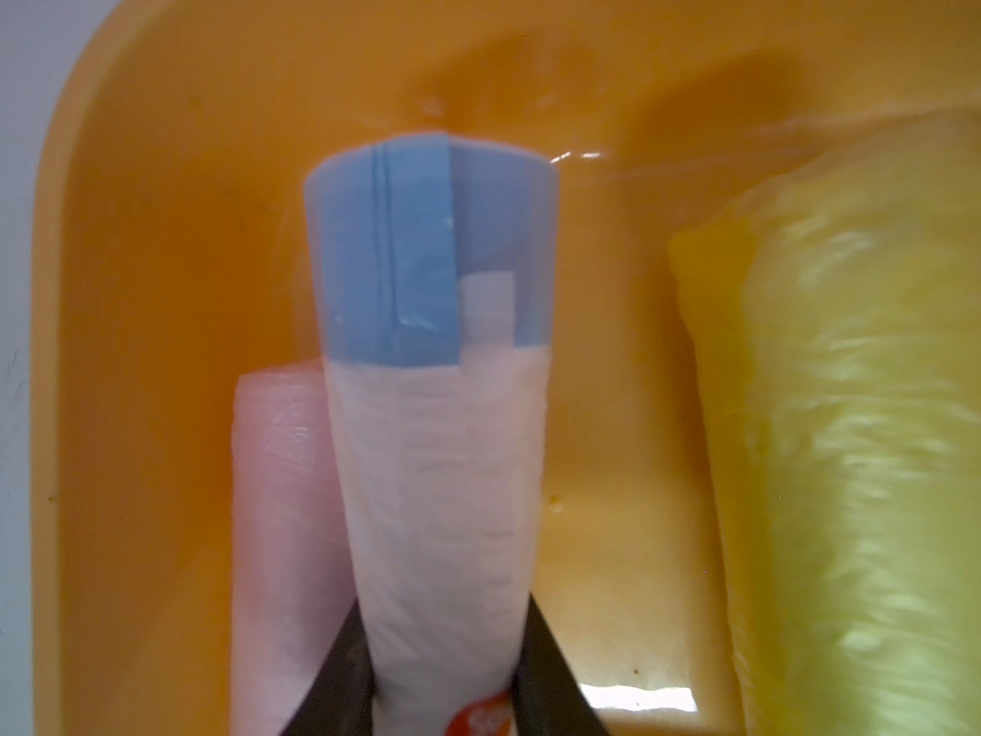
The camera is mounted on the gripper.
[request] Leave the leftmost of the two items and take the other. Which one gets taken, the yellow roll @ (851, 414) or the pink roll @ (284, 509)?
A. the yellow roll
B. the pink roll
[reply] A.
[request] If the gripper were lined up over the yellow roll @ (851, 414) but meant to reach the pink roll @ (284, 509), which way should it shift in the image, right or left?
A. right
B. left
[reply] B.
